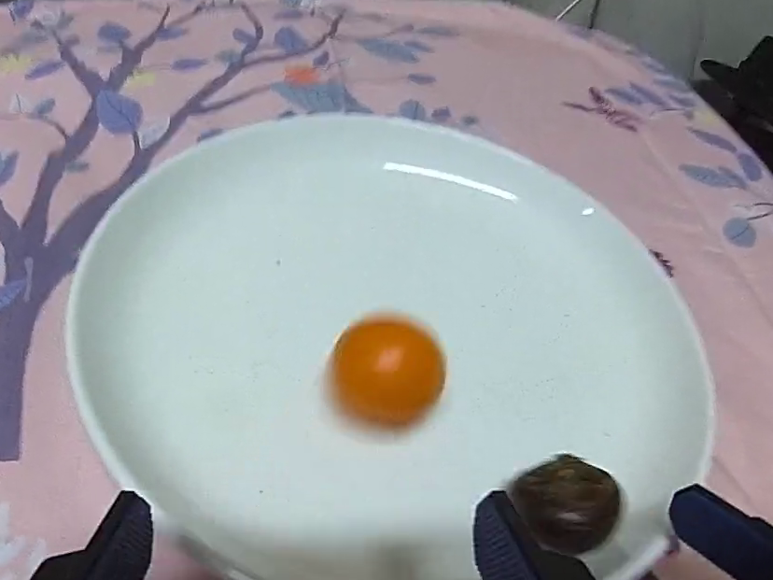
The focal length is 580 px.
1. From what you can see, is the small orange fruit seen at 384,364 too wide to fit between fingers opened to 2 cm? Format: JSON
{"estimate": true}
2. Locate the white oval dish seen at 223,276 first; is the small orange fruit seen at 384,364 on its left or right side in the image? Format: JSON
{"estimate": "right"}
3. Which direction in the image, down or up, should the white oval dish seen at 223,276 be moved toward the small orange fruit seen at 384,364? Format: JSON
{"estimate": "down"}
